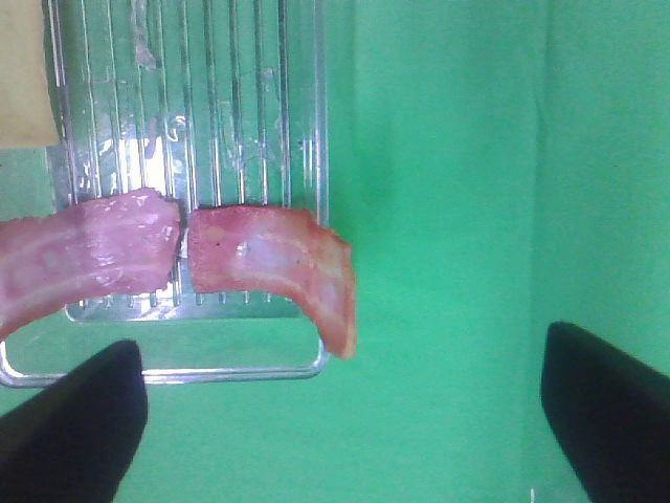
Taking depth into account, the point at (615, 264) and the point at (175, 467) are 0.254 metres apart.
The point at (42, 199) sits 0.245 metres from the camera.
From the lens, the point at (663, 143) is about 0.263 metres away.
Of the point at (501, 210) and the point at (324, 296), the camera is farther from the point at (501, 210).
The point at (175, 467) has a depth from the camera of 0.280 metres.
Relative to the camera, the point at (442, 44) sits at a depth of 0.247 metres.
